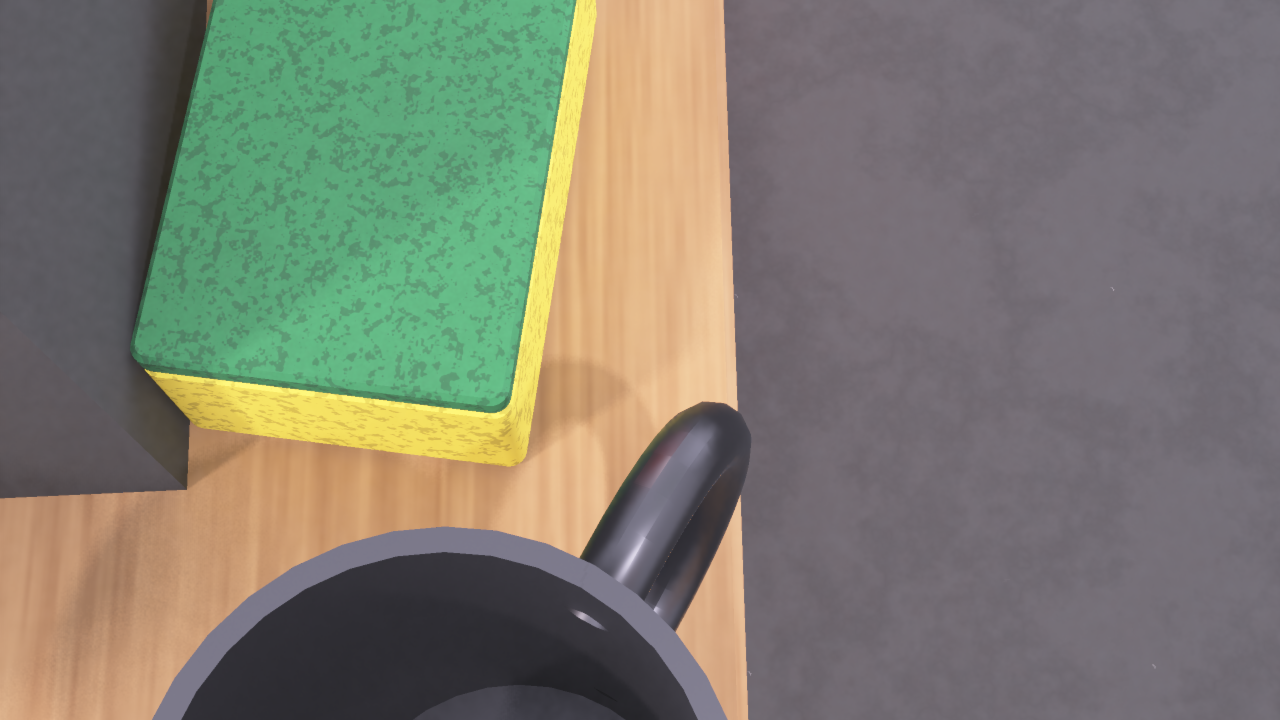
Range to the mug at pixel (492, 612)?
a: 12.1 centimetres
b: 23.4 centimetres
b
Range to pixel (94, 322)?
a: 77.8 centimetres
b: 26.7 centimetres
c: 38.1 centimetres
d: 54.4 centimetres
b
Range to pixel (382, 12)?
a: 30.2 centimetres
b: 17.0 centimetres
a
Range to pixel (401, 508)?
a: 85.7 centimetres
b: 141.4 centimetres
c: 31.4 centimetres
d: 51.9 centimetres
c
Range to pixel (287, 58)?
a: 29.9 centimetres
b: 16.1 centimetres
a
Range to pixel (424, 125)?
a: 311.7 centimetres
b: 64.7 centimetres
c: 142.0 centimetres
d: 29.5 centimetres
d
